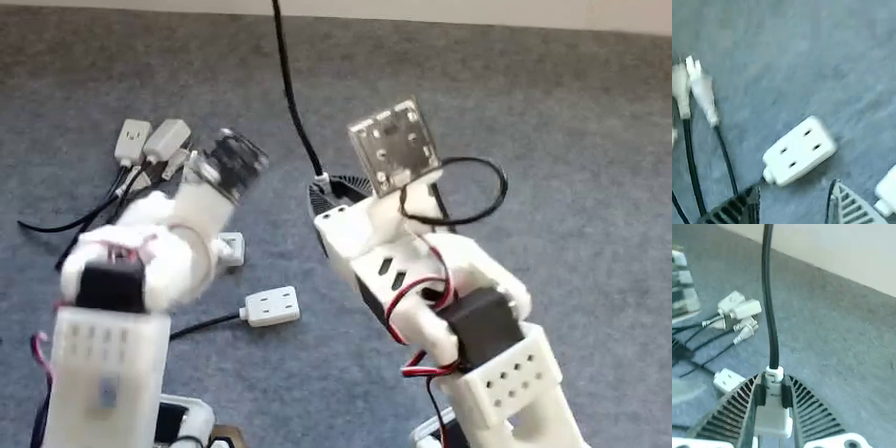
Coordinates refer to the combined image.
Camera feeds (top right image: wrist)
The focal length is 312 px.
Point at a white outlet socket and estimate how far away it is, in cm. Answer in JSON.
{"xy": [799, 150], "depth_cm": 22.4}
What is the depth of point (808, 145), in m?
0.223
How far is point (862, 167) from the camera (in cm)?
22.7
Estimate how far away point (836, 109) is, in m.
0.237
